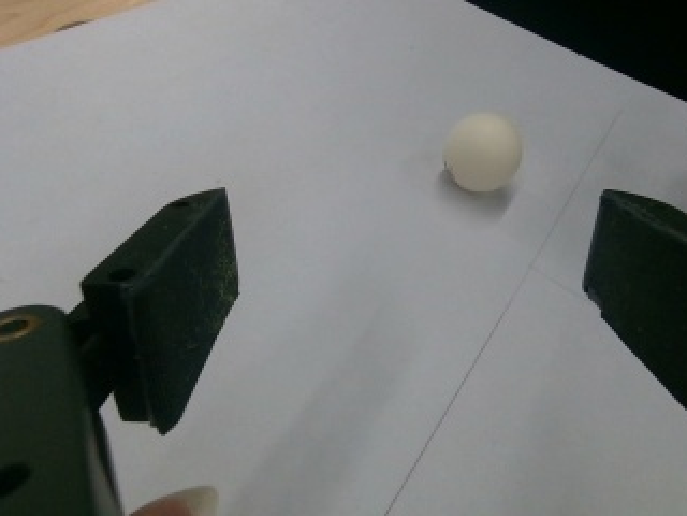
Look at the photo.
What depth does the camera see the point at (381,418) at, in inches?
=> Somewhere near 6.5 inches.
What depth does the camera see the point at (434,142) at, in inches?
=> Somewhere near 10.6 inches.
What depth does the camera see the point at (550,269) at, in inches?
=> Somewhere near 8.6 inches.
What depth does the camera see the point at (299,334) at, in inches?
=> Somewhere near 7.2 inches.
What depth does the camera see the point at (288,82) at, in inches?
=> Somewhere near 11.4 inches.
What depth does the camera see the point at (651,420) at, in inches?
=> Somewhere near 6.9 inches.
